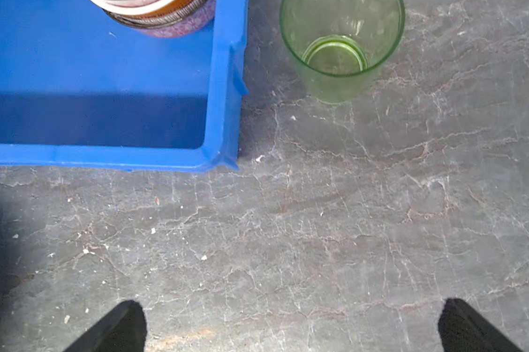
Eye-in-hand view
The blue plastic bin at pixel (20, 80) on the left side of the tool? yep
After a 20 inches push forward along its pointing axis, is the end effector still shy of the blue plastic bin? nope
